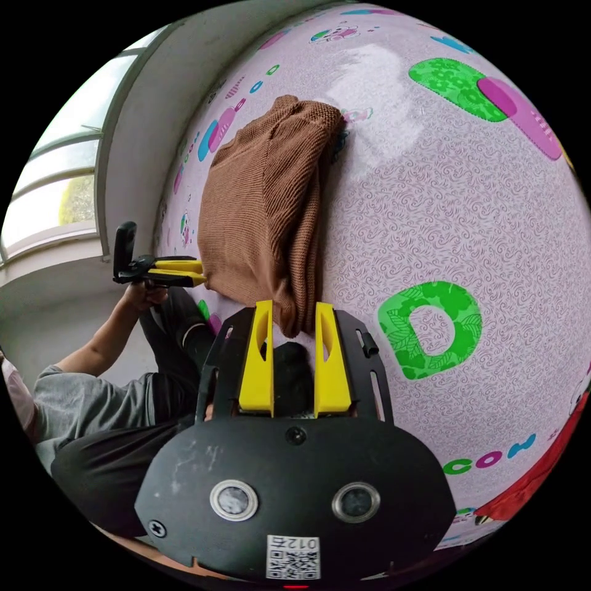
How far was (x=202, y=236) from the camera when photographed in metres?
0.254

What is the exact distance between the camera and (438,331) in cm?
11.1

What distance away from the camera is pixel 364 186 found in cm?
12.8

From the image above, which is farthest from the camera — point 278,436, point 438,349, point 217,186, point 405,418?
point 217,186

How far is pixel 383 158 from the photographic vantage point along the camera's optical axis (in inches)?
4.29

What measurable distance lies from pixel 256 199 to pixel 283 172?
4.2 cm

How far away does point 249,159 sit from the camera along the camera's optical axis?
6.44 inches

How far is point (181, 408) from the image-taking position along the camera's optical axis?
29.5 cm

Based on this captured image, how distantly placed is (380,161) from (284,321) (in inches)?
7.07

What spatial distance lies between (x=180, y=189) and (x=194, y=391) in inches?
26.89

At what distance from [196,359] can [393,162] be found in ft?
1.412

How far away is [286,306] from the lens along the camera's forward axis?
0.554ft

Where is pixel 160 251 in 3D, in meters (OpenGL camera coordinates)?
(-0.804, 0.300, -0.812)

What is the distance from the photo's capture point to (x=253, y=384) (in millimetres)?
65

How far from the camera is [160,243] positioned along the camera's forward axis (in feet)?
2.616

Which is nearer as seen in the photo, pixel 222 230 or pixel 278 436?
pixel 278 436

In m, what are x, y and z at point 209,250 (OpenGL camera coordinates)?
(-0.143, 0.084, -0.256)

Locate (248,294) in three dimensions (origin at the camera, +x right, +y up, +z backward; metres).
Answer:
(-0.064, 0.010, -0.224)

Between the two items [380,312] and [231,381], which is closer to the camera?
[231,381]

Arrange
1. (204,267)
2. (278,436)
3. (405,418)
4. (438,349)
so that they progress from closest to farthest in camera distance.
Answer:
1. (278,436)
2. (438,349)
3. (405,418)
4. (204,267)

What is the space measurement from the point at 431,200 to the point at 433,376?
0.484 ft

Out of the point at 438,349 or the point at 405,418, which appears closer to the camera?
the point at 438,349

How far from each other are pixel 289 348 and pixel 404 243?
0.537 ft
